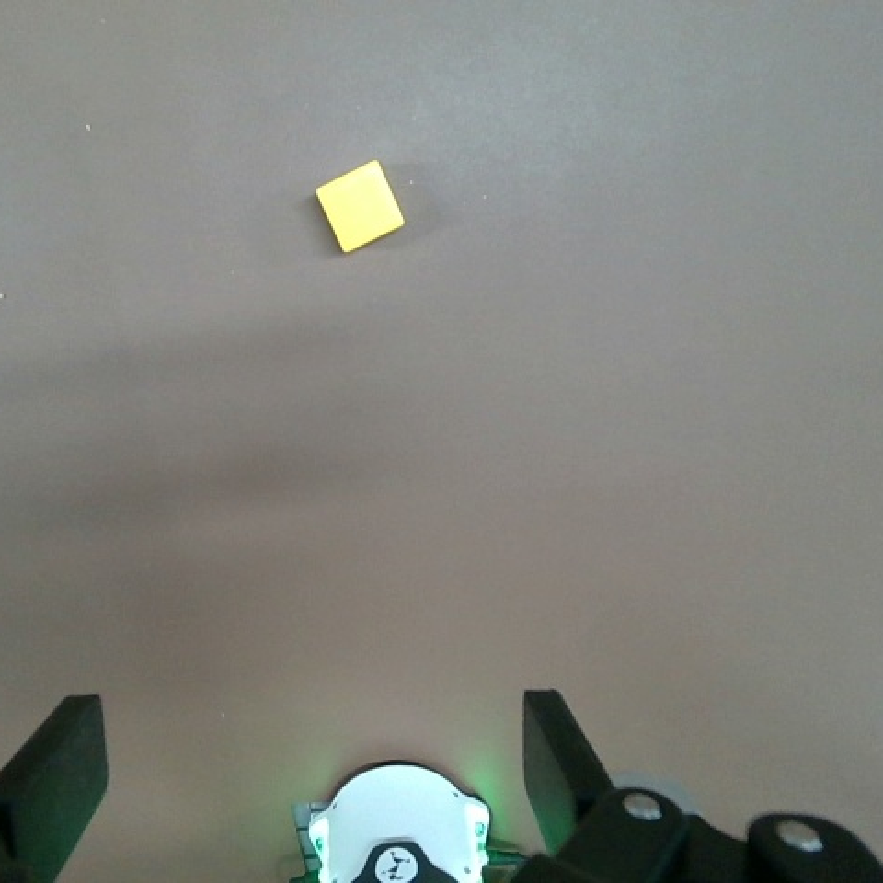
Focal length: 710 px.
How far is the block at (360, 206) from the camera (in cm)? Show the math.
Real span ≈ 5.4 cm
Endpoints: (325, 223), (392, 192)
Span in the image = √((392 - 325)² + (223 - 192)²) = 74 px
Distance from the camera = focal length · real span / span in the image = 710 · 5.4 / 74 = 51.8 cm
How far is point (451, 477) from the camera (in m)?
0.631
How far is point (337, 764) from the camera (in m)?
0.726
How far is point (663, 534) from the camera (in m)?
0.646
